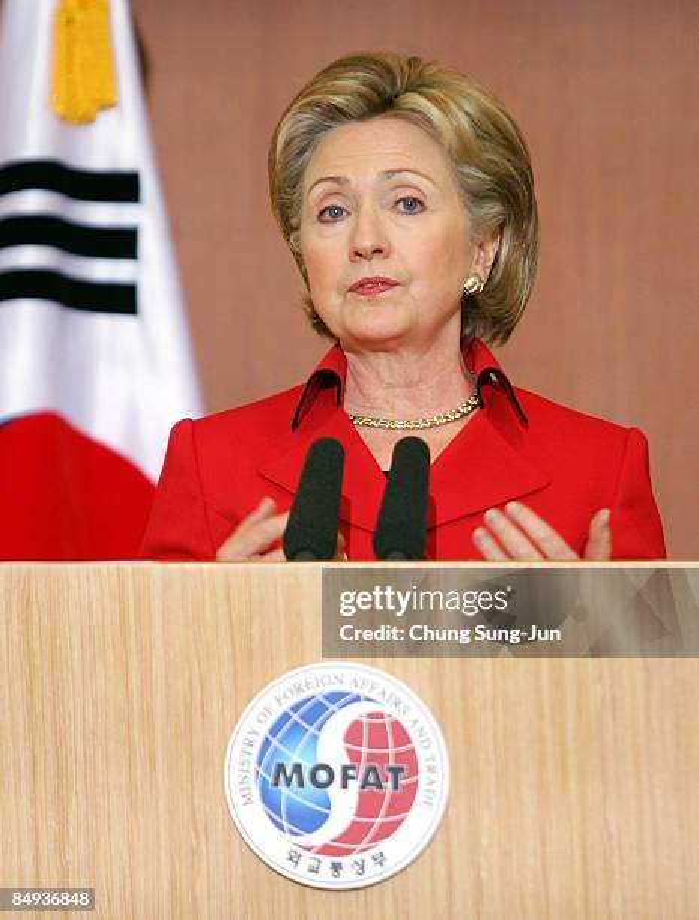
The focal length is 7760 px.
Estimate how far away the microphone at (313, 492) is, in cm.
576.3
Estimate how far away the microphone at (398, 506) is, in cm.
576.6
